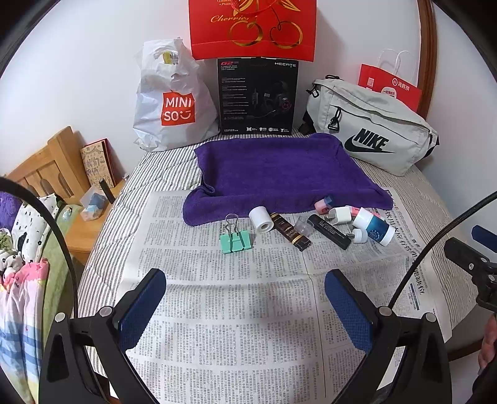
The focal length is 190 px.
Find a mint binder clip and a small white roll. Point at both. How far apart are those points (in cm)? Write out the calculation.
Mint binder clip: pixel (235, 240), depth ≈ 26.7 cm
Small white roll: pixel (259, 216), depth ≈ 28.1 cm
Offset across the image ≈ 4.8 cm
Depth offset = 28.1 - 26.7 = 1.4 cm
Distance = sqrt(offset across the image^2 + depth offset^2) = sqrt(4.8^2 + 1.4^2) = 5.0 cm
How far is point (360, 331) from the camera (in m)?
0.062
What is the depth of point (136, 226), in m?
0.305
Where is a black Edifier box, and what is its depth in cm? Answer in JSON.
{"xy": [257, 89], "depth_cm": 42.1}
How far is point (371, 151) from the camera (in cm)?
40.0
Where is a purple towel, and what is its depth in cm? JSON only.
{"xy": [282, 174], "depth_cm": 38.4}
